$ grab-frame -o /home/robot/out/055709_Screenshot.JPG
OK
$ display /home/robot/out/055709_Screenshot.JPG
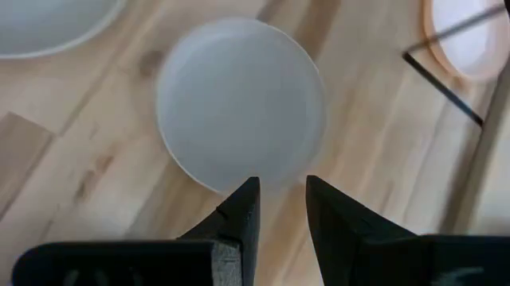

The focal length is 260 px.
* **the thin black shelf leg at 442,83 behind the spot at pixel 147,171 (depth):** 15.3 cm
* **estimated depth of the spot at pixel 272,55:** 30.1 cm
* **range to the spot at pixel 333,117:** 32.8 cm
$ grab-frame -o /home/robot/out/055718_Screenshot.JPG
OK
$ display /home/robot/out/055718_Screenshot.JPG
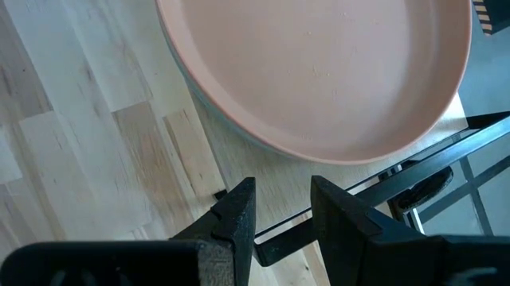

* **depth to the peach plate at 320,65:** 15.1 cm
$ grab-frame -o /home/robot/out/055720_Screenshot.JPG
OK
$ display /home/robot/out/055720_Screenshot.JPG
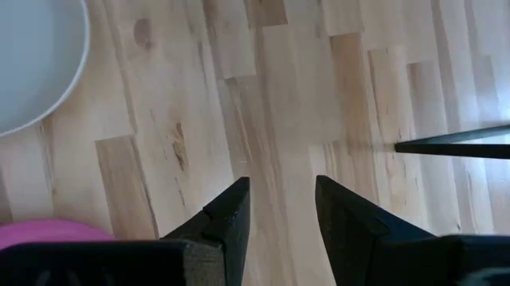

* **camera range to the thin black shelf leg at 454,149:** 22.1 cm
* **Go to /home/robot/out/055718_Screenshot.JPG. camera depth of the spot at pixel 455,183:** 158.3 cm
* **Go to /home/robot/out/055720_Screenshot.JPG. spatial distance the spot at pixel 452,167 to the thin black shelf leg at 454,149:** 12.0 cm
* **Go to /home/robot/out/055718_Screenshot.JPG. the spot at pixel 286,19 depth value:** 14.8 cm
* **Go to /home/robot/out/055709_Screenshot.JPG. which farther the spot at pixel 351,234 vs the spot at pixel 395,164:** the spot at pixel 395,164
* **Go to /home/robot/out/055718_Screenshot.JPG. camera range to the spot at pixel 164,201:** 27.1 cm
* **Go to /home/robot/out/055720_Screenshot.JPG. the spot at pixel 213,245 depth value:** 5.3 cm
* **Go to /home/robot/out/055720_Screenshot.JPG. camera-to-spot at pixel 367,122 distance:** 30.0 cm
